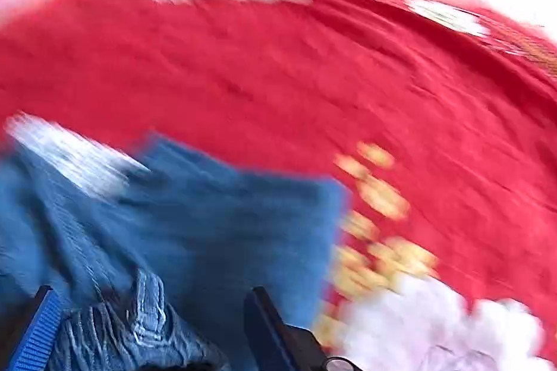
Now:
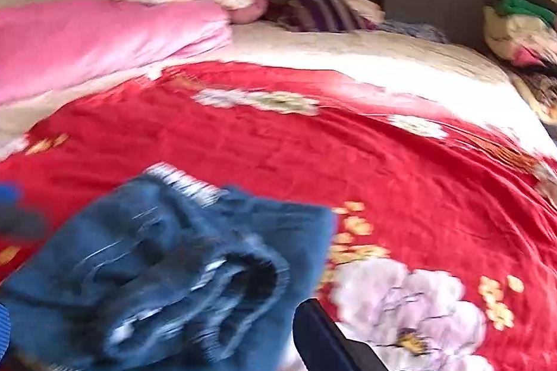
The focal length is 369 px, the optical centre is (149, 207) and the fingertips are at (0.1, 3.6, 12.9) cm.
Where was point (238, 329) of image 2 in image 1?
out of view
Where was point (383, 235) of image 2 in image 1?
[422, 216]
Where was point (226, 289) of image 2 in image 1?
out of view
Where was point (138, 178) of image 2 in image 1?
[4, 158]
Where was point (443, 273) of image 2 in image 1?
[514, 306]
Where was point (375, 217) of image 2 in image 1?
[408, 176]
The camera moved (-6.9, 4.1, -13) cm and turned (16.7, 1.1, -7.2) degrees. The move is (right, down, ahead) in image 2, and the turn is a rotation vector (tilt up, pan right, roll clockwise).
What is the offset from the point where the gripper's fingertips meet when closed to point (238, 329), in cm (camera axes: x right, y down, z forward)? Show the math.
Same point in image 1: out of view, so can't triangulate
Depth by eye: about 20.3 cm
Right of the camera: about 5.2 cm
Down from the camera: about 7.1 cm
Offset = (right, down, depth) - fingertips = (5.2, 7.1, 20.3) - (0.1, 3.6, 12.9) = (5.1, 3.5, 7.4) cm
Between the fingers? no
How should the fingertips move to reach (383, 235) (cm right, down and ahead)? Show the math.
Same point in image 1: (422, 216)
Lens distortion: large, but it mostly cancels out here
Without the rotation = (422, 216) rotated by (-16.7, -1.1, 7.2) degrees = (418, 363)
Disparity in y = 363 - 235 = 128 px
Pixels from centre = 363 - 207 = 156 px
Depth = (focal length * move down - pixels from centre * move ahead) / disparity = (369 * 4.1 - 156 * (-13)) / 128 = (1512.9 - (-2028)) / 128 = 3540.9 / 128 = 27.7 cm
Right of the camera: about 20.5 cm
Down from the camera: about 2.5 cm
Offset = (right, down, depth) - fingertips = (20.5, 2.5, 27.7) - (0.1, 3.6, 12.9) = (20.4, -1.1, 14.8) cm
Between the fingers? no
